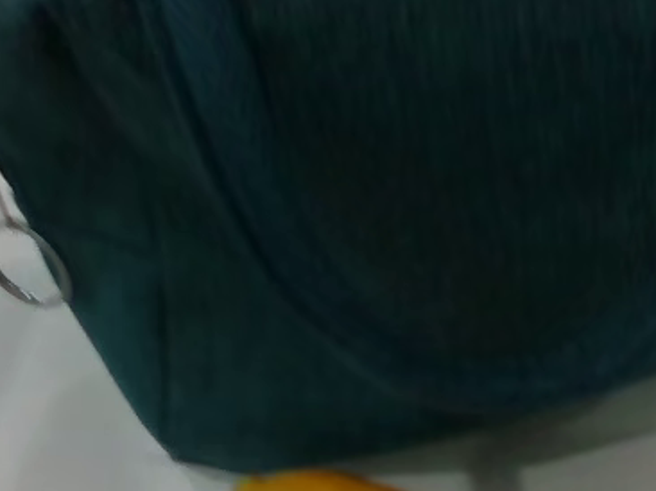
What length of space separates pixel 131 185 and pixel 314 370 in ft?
0.250

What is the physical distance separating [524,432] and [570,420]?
0.050 ft

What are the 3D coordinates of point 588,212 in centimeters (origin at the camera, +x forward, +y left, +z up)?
(26.0, -6.3, 0.8)

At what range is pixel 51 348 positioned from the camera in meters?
0.414

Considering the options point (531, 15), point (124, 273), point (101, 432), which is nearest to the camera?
point (531, 15)

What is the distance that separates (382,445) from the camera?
1.084 ft

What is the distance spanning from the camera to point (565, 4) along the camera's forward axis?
0.230 meters

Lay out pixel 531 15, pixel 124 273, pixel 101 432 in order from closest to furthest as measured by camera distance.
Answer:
pixel 531 15 < pixel 124 273 < pixel 101 432

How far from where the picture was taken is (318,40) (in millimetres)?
228

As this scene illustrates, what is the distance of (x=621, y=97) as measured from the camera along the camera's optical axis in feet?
0.797

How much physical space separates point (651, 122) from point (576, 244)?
3.6 cm

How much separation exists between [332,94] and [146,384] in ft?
0.414

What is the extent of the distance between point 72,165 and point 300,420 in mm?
102

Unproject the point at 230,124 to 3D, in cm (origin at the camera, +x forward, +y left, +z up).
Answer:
(23.2, 2.1, 2.6)

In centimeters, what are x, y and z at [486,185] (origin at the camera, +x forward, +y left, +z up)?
(25.2, -3.7, 1.4)

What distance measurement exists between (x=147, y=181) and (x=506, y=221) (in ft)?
0.284

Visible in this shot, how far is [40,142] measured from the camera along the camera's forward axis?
0.853 feet

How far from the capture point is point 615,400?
13.21 inches

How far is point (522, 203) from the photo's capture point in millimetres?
257

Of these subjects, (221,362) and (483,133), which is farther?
(221,362)

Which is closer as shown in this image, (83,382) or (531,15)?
(531,15)

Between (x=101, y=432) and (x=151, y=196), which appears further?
(x=101, y=432)

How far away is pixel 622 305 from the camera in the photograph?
276 mm
